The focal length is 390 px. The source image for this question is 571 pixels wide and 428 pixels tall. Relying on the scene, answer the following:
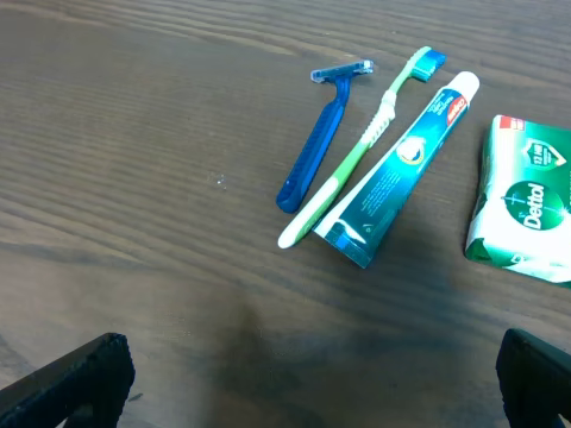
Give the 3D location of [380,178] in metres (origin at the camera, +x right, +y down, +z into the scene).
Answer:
(0.051, -0.019, 0.207)

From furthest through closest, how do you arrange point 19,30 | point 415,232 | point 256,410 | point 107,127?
point 19,30
point 107,127
point 415,232
point 256,410

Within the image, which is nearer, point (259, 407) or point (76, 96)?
point (259, 407)

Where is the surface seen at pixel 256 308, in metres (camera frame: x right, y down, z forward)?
(-0.014, 0.047, 0.194)

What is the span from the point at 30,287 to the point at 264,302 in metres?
0.124

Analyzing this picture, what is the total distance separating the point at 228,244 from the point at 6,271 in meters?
0.119

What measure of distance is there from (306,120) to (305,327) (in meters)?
0.134

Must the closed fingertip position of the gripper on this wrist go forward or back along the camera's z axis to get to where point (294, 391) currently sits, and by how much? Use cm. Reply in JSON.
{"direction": "forward", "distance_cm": 7.8}

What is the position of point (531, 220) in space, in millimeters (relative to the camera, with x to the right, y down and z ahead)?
(117, 3, 177)

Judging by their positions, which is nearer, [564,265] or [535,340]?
[535,340]

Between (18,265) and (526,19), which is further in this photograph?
(526,19)

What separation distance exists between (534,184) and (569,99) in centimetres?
11.5

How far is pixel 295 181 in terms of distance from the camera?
21.9cm

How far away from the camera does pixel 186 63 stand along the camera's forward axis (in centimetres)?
28.9

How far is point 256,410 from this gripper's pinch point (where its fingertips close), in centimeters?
9.4

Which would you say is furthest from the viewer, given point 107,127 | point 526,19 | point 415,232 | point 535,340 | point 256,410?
point 526,19

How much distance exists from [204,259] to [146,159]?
0.081 meters

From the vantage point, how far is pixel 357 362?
0.178m

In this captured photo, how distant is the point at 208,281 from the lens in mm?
202

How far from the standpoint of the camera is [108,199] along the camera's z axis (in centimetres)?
23.2

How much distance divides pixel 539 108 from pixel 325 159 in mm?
151

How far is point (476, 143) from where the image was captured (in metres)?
0.237

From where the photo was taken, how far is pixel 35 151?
254 millimetres

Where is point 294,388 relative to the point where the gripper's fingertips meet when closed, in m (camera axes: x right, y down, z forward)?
(0.000, 0.045, 0.079)

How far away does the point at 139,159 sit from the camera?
0.806ft

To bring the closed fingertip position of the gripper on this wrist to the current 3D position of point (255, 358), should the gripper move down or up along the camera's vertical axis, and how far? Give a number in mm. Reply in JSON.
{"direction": "down", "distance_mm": 34}

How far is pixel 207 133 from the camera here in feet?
0.829
